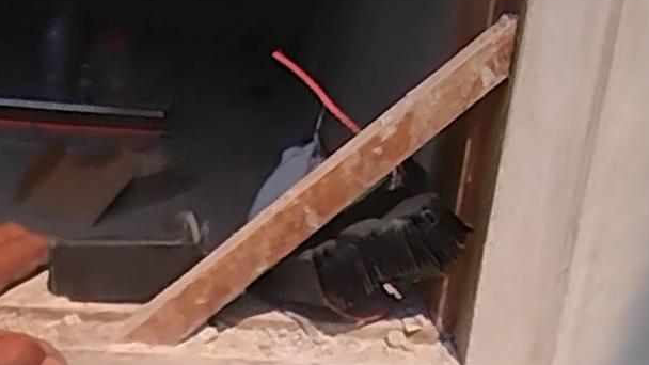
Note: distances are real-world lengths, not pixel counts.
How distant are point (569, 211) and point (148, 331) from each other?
0.759 feet

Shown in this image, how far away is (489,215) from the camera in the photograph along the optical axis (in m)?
0.414

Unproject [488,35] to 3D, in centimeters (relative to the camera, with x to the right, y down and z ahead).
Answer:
(8.5, -7.6, 40.1)

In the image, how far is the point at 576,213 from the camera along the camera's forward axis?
41.6 centimetres

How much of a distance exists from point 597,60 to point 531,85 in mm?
38

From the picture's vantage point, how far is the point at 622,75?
0.400m

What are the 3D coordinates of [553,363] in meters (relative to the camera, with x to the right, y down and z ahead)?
(0.127, 0.100, 0.434)

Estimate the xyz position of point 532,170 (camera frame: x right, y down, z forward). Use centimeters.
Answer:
(10.8, -0.6, 40.6)

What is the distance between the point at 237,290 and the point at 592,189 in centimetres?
19.5

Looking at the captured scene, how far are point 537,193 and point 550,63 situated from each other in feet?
0.225

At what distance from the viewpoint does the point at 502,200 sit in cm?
41.0

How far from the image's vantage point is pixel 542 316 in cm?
42.3

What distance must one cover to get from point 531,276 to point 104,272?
9.20 inches

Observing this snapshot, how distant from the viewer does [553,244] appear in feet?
1.380

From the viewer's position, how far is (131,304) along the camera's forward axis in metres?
0.435

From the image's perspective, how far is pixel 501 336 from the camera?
1.391 ft

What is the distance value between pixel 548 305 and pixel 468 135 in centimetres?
10.3

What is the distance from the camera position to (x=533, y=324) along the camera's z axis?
0.423 m
